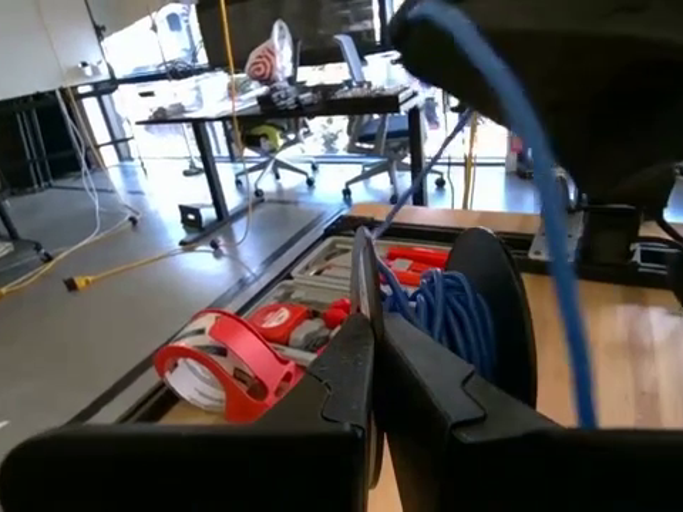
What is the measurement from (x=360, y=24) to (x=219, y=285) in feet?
6.89

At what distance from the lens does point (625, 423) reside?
370 mm

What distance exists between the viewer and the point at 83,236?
3.23 metres

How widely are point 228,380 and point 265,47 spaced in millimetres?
3255

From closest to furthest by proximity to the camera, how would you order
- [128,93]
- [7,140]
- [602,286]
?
[602,286]
[128,93]
[7,140]

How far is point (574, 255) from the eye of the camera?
0.57m

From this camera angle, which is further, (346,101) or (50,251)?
(50,251)

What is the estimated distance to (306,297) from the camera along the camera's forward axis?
556 mm

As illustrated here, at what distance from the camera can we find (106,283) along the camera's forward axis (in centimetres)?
253.5

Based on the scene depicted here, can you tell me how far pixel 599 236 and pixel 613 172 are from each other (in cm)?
45.6

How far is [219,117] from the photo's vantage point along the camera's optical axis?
88.65 inches

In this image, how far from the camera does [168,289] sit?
2.40m

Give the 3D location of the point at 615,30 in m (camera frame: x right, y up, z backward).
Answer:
(0.066, 0.055, -0.114)

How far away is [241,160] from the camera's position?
3.60 m

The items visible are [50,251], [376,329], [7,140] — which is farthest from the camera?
[7,140]

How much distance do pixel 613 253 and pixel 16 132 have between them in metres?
4.35

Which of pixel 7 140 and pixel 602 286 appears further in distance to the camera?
pixel 7 140

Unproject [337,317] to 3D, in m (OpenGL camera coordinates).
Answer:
(-0.005, -0.069, -0.511)

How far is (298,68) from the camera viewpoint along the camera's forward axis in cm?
332.1

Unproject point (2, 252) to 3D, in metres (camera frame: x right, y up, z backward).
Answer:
(-2.176, 0.023, -2.827)

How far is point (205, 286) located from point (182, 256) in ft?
1.55

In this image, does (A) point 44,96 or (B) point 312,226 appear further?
(A) point 44,96

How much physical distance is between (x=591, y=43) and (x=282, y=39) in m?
3.49
